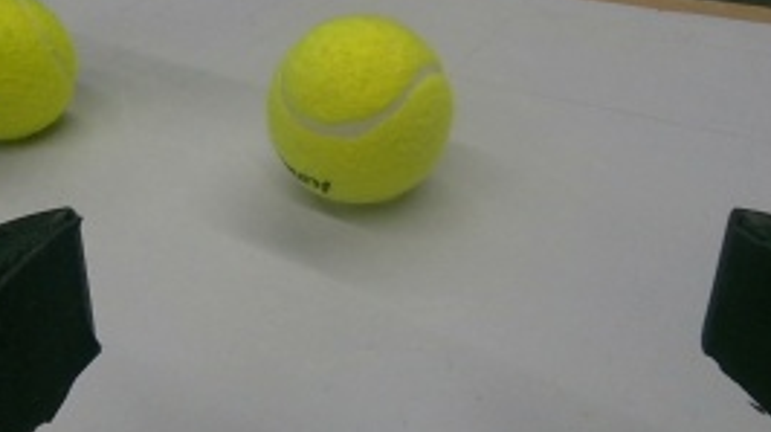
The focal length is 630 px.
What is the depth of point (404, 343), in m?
0.186
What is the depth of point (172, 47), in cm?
36.8
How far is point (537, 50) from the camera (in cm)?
35.4
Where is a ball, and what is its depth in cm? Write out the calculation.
Pixel: (360, 91)
Edge pixels: (359, 15), (359, 201)
Apparent size = 201 - 15 = 186 px
Real size ≈ 6.2 cm
Depth = focal length * real size / apparent size = 630 * 6.2 / 186 = 21.0 cm
